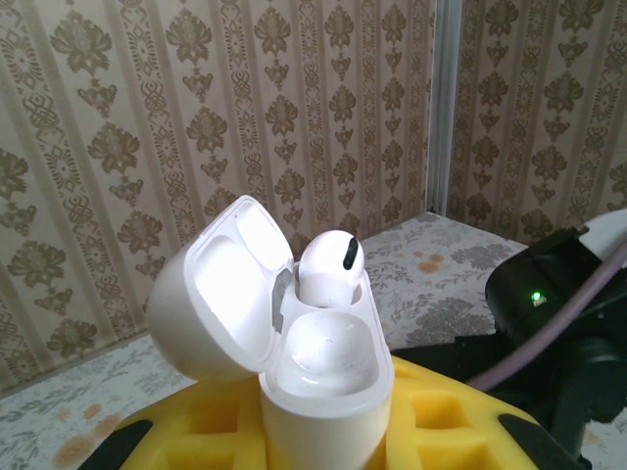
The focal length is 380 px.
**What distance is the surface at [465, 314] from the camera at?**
0.61 metres

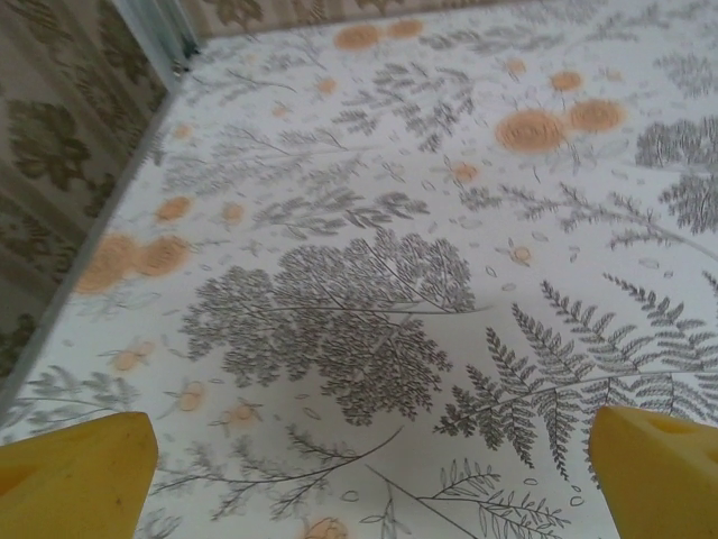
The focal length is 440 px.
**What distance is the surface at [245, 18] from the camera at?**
0.44 metres

